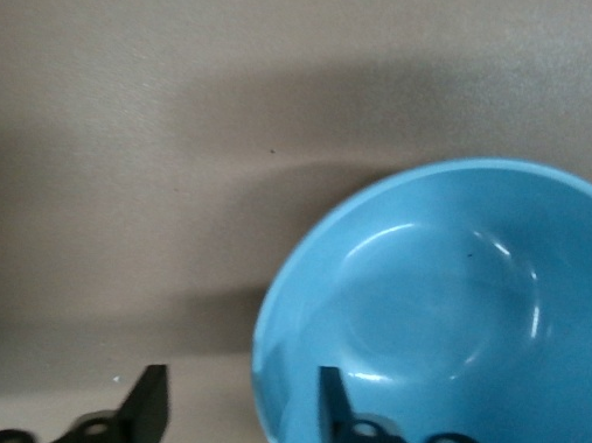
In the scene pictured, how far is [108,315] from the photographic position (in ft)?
0.615

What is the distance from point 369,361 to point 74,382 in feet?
0.429

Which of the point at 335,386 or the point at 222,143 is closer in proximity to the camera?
the point at 335,386

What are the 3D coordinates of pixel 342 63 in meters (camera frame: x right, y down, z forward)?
(0.017, -0.059, 0.173)

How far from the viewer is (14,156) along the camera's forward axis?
0.558 feet

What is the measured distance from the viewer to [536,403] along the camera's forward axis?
0.178 meters

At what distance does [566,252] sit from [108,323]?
0.183 metres

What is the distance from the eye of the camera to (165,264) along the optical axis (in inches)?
7.26

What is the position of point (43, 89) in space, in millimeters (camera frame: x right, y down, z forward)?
(-95, -50, 166)

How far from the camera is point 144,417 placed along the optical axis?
0.126m

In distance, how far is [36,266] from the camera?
180mm

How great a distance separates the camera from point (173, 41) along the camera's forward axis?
0.166 m

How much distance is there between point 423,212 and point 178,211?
97mm

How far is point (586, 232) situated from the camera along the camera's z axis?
0.158 meters

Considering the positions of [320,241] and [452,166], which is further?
[320,241]

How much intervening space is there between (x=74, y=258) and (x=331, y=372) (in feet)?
0.371

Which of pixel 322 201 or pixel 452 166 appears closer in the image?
pixel 452 166

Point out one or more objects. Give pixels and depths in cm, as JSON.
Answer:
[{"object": "blue bowl", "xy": [453, 314], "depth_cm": 19.2}]
